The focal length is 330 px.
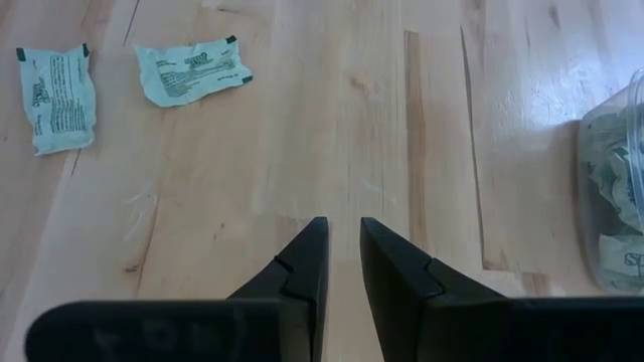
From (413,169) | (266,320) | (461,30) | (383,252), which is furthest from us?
(461,30)

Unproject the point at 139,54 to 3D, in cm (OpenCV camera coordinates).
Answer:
(-9.5, -6.6, 17.2)

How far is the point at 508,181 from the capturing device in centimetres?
20.2

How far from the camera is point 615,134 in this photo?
0.194 meters

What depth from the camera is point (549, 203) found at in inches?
8.00

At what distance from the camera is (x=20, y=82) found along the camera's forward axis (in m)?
0.160

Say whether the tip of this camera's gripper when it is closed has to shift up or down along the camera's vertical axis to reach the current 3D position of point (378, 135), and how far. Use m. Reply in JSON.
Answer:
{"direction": "up", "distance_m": 0.045}

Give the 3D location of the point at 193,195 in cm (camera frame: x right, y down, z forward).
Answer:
(-6.3, 0.8, 16.3)

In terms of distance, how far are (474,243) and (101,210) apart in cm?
19.4

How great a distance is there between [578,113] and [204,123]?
251mm

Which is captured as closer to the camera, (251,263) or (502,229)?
(251,263)

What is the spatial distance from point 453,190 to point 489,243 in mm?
36

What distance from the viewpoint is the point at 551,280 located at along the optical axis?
18.8 cm

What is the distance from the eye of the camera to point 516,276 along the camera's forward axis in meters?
0.185

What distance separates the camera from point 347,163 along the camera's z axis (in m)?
0.184

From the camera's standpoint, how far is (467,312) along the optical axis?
49 mm

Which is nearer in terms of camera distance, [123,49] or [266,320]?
[266,320]

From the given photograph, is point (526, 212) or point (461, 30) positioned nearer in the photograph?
point (526, 212)

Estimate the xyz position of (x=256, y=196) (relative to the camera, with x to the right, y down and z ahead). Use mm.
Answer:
(-33, 9, 169)

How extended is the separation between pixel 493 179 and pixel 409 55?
9.6 centimetres

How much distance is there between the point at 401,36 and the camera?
219mm

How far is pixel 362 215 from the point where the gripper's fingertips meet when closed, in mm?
69

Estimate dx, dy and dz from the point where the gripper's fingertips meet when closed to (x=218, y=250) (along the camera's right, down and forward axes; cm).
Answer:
(-5.9, 1.6, 4.9)

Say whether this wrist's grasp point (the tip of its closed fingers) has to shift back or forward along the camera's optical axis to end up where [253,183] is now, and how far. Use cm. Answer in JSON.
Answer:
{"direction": "forward", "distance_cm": 6.1}

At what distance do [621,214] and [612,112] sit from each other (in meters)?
0.069

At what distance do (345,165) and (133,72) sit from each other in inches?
4.92

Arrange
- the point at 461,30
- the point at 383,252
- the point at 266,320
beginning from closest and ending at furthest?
the point at 266,320 → the point at 383,252 → the point at 461,30
